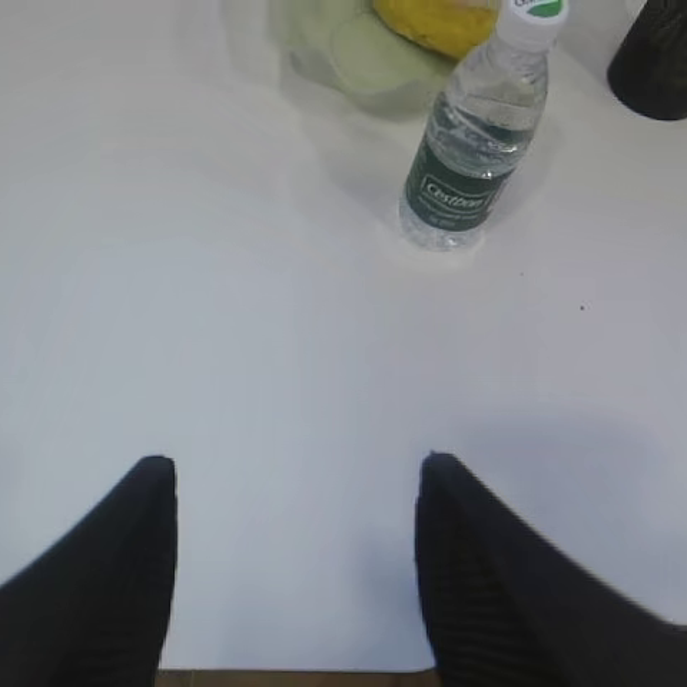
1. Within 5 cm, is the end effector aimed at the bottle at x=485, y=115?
No
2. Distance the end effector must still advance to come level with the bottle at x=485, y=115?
0.298 m
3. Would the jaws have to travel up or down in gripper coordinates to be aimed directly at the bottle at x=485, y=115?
Up
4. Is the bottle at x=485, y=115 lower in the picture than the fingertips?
No
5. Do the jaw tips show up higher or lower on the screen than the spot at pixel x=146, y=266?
Lower
